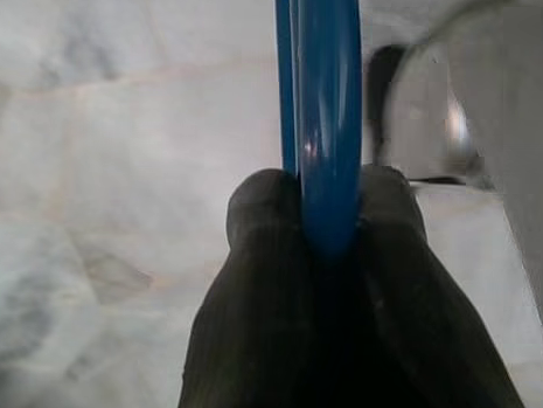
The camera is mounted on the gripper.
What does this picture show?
Two dark gripper fingers hold a shiny blue curved object above a pale, marbled surface, with something grey and shiny off to the right.
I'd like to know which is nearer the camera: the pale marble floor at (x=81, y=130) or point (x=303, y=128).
Point (x=303, y=128).
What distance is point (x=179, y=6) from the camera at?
548 millimetres.
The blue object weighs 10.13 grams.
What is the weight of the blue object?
10.13 grams.
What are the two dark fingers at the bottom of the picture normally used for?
Gripping and holding things.
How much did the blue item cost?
The photo can't show what the blue item cost.
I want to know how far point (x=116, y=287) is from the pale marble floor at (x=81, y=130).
242 millimetres.
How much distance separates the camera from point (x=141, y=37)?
569 millimetres.
